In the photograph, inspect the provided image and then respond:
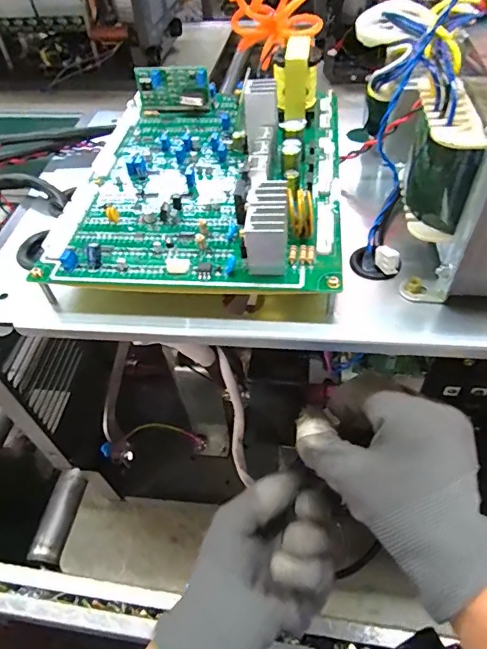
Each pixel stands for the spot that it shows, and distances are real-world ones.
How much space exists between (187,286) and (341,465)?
0.14 m

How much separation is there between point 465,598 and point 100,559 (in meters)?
0.36

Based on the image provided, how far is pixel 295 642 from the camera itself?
402mm

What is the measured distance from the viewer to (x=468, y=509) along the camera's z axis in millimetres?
243

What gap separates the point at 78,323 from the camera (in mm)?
268

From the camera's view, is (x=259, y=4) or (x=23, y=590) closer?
(x=23, y=590)

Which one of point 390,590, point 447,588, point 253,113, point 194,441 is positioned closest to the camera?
point 447,588

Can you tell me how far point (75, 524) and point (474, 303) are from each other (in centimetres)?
44.6

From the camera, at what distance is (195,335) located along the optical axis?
0.836 feet

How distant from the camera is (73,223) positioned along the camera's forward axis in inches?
11.30

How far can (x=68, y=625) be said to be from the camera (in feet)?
1.38

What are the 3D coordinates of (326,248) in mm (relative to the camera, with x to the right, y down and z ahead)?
(46, -42, 248)

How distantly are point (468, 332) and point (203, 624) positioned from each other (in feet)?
0.80

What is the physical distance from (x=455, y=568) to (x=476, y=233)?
16.9 cm

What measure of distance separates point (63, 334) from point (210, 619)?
7.95 inches

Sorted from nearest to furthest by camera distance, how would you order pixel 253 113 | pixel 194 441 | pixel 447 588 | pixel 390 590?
pixel 447 588 < pixel 253 113 < pixel 390 590 < pixel 194 441

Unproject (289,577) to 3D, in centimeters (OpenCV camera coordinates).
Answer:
(2.9, 15.7, 27.9)

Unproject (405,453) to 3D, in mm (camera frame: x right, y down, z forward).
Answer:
(89, 71, 246)

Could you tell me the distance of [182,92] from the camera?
14.45 inches

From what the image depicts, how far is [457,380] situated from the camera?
0.34 m

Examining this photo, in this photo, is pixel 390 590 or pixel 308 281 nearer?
pixel 308 281

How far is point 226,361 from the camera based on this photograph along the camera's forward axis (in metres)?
0.34

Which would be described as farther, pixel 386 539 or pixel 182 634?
pixel 182 634
